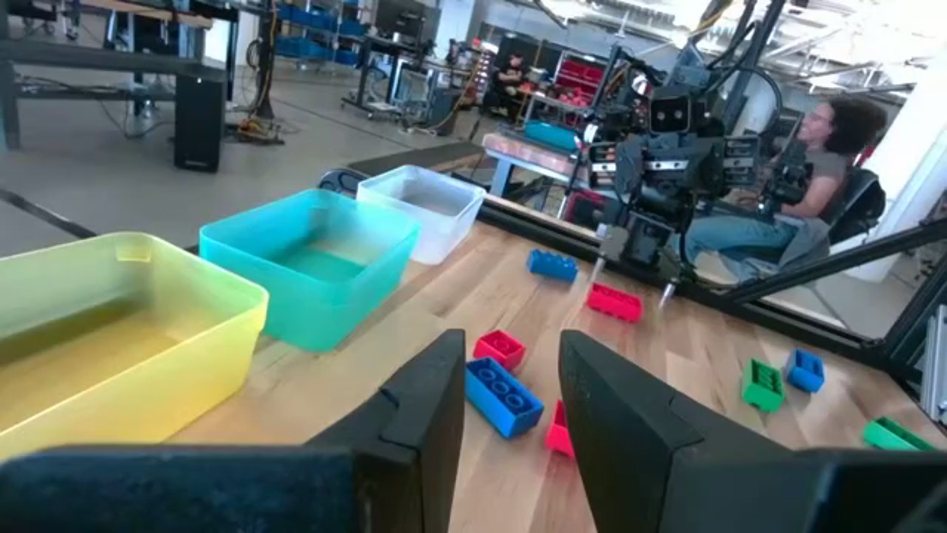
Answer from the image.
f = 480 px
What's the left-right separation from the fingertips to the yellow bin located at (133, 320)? 25 cm to the left
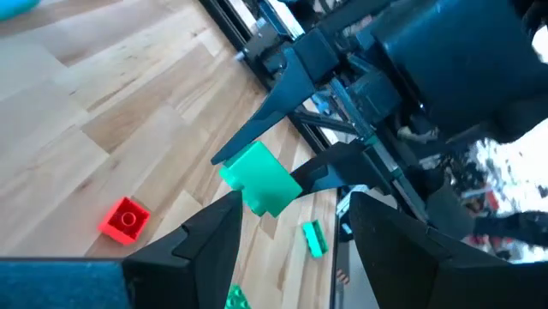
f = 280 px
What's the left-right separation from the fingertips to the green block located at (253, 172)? 2 cm to the left
